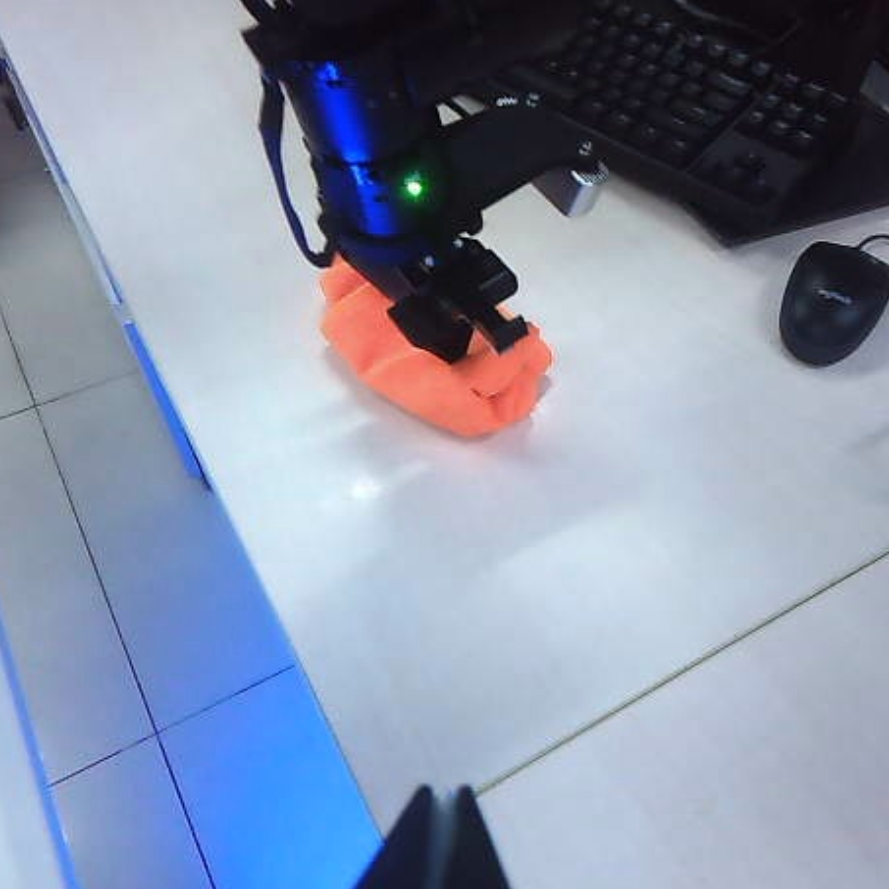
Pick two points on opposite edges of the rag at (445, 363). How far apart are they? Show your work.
Physical size ≈ 13.9 cm
Edges: (320, 321), (539, 395)
Size in pixels = sqrt((539 - 320)^2 + (395 - 321)^2) = 231 px
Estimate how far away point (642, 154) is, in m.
0.623
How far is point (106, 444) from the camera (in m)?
1.429
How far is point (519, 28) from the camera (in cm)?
34.1
